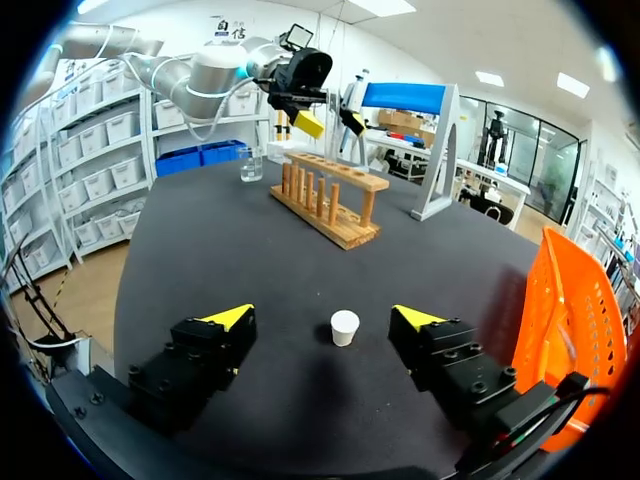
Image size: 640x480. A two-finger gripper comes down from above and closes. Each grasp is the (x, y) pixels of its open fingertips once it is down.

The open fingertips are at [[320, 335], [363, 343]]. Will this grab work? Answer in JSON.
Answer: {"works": true}

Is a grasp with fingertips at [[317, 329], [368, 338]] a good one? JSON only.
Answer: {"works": true}

